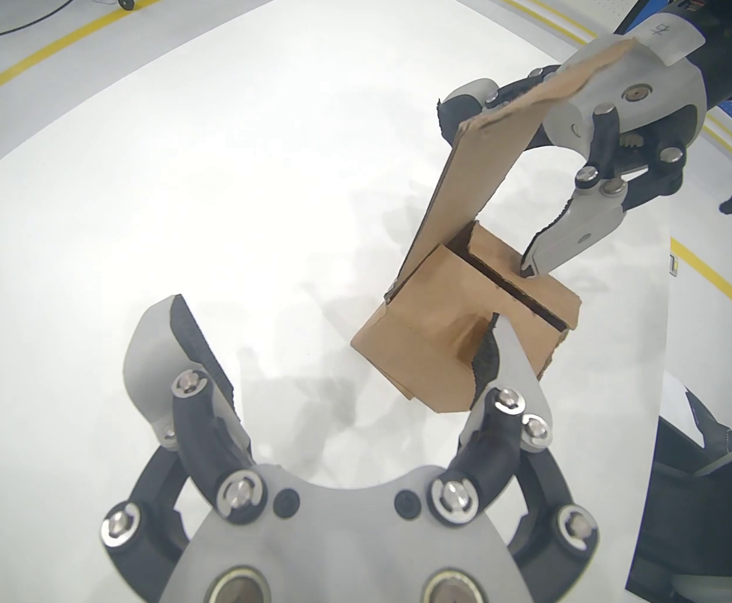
Could you estimate how far the carton near x=426, y=336 is from the camera?
A: 13.0 centimetres
B: 22.1 centimetres
A: 13.0 centimetres
Roughly how far is the spot at pixel x=141, y=88 from the spot at pixel x=360, y=517 in the actual scene?
A: 76.5 centimetres
B: 37.4 centimetres
B: 37.4 centimetres
Depth to the spot at pixel x=559, y=115, please.
A: 29.3 centimetres
B: 16.0 centimetres
B: 16.0 centimetres
